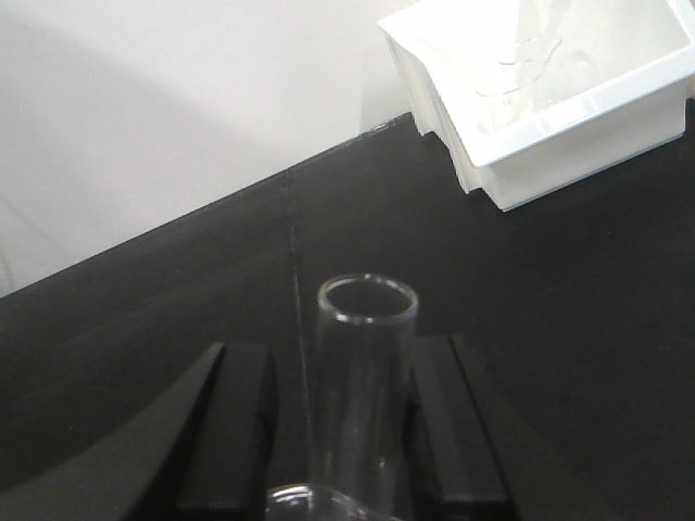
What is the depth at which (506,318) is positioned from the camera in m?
0.308

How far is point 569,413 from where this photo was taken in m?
0.246

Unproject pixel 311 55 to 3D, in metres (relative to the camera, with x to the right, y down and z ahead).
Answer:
(-0.026, -0.193, 0.563)

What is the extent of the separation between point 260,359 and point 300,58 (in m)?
0.504

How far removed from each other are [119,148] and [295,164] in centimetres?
19.6

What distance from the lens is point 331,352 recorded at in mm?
102

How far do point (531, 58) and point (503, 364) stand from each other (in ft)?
1.082

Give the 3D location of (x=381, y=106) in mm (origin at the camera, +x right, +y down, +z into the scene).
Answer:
(51, -147, 596)

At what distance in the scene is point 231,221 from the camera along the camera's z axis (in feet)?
1.989

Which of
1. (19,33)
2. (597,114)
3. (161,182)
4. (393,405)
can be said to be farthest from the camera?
(161,182)

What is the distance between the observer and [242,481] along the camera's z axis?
7.4 centimetres

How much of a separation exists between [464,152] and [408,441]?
0.949ft

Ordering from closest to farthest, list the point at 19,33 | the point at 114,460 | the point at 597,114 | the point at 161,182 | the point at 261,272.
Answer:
the point at 114,460 → the point at 597,114 → the point at 261,272 → the point at 19,33 → the point at 161,182

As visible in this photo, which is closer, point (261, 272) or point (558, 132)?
point (558, 132)

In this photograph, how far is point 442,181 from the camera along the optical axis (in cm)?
46.9

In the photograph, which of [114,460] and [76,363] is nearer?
[114,460]

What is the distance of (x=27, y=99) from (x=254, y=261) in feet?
0.999

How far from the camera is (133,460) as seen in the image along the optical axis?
0.071 metres

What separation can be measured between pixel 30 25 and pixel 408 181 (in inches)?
15.92

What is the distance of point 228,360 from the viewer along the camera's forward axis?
0.105 m

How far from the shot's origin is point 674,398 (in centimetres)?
23.0

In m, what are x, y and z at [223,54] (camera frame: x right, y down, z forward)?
(-0.117, -0.191, 0.556)

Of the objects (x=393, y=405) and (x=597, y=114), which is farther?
(x=597, y=114)
